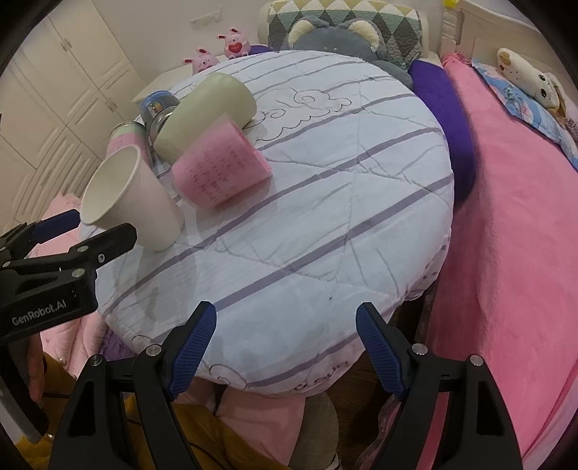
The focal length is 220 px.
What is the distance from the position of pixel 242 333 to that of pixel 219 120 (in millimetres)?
162

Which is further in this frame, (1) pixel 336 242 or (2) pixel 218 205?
(2) pixel 218 205

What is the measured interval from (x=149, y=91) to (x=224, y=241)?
1646mm

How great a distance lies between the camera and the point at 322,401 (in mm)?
337

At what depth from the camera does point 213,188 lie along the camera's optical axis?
0.529 ft

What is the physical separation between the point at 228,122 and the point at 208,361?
0.591ft

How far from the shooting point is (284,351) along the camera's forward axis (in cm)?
14.0

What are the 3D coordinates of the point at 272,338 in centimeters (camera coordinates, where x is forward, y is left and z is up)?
(14.3, 0.9, -6.2)

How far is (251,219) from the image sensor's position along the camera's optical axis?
17.8 cm

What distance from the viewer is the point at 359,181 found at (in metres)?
0.173

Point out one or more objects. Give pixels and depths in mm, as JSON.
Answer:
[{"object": "white paper cup", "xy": [134, 203], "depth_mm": 127}]

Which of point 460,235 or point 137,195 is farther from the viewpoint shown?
point 460,235

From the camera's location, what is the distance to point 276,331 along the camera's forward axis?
0.144 meters

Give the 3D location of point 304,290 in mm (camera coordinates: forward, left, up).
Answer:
(149, -13, -29)

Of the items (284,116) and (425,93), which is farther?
(425,93)

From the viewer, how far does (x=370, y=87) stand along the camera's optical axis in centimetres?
22.5

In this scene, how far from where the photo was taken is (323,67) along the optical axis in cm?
26.3

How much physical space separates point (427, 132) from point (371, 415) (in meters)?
0.838
